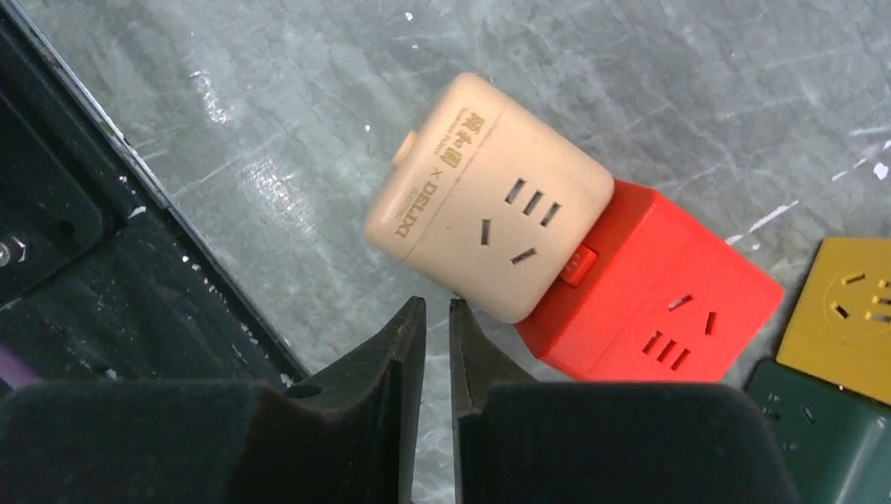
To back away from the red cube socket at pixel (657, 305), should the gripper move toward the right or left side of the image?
Left

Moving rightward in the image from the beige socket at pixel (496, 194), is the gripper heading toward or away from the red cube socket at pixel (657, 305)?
Toward

